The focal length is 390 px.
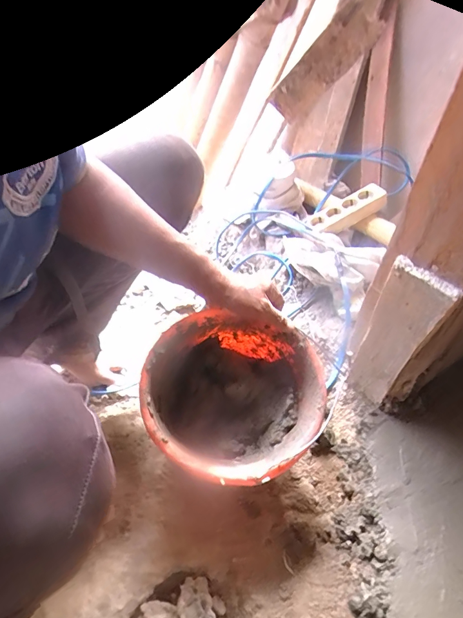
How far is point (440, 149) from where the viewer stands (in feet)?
1.438

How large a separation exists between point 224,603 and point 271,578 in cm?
7.1

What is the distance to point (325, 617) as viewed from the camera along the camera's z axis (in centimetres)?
49.8

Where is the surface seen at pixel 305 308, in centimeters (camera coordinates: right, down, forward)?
(16.3, -0.2, 85.2)

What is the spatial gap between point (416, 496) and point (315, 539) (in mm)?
168

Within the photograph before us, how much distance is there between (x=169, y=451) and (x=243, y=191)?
90.4 cm

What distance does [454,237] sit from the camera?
0.462m

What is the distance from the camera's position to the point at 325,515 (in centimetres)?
58.3

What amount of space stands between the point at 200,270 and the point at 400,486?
17.54 inches

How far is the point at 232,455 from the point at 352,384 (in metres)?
0.280

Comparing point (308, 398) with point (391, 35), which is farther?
point (391, 35)

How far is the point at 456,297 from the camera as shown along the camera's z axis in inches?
18.49

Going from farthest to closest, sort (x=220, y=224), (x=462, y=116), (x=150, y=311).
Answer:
(x=220, y=224), (x=150, y=311), (x=462, y=116)

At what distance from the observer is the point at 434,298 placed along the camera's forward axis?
1.608 ft

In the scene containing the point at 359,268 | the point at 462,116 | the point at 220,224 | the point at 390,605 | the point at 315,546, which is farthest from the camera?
the point at 220,224

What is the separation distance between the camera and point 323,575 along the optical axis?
1.739ft

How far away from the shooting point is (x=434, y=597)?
49.8cm

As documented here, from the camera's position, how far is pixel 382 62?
0.901 metres

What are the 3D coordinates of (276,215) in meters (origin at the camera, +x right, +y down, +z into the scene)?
(0.111, -0.229, 0.950)

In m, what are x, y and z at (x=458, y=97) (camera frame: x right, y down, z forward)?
(0.245, -0.227, 0.418)

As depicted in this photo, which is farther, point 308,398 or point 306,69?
point 306,69

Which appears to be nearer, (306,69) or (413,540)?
(413,540)

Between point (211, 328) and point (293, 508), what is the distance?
29.7 cm
